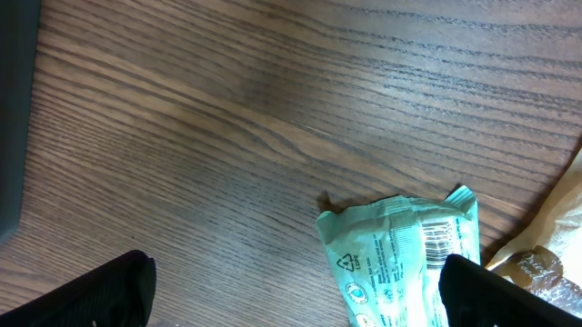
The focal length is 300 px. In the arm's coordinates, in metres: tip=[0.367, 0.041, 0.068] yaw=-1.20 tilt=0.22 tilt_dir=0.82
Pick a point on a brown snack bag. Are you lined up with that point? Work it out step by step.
Brown snack bag: at (538, 260)
Spot straight below the gripper: (302, 190)
Offset right in the picture ≈ 0.117 m
Offset up in the picture ≈ -0.024 m
Picture right, in the arm's axes = (cos(yaw), sin(yaw)) = (cos(-1.20), sin(-1.20)) = (0.362, -0.932)
Picture up, in the arm's axes = (-sin(yaw), cos(yaw)) = (0.932, 0.362)
Move = offset right · picture right + offset up · picture up = 0.117 · (0.362, -0.932) + (-0.024) · (0.932, 0.362) = (0.020, -0.118) m
New position = tip + move = (0.367, 0.041) + (0.020, -0.118) = (0.387, -0.077) m
Distance to move = √(0.020² + (-0.118)²) = 0.120 m
Lined up (within 0.02 m)? 0.120 ≥ 0.02, so no
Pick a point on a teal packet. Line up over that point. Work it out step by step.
Teal packet: at (391, 239)
Spot straight below the gripper: (302, 190)
Offset right in the picture ≈ 0.046 m
Offset up in the picture ≈ -0.016 m
Picture right, in the arm's axes = (cos(yaw), sin(yaw)) = (cos(-1.20), sin(-1.20)) = (0.362, -0.932)
Picture up, in the arm's axes = (-sin(yaw), cos(yaw)) = (0.932, 0.362)
Move = offset right · picture right + offset up · picture up = 0.046 · (0.362, -0.932) + (-0.016) · (0.932, 0.362) = (0.002, -0.049) m
New position = tip + move = (0.367, 0.041) + (0.002, -0.049) = (0.369, -0.008) m
Distance to move = √(0.002² + (-0.049)²) = 0.049 m
Lined up before the move (within 0.02 m)? 0.049 ≥ 0.02, so no
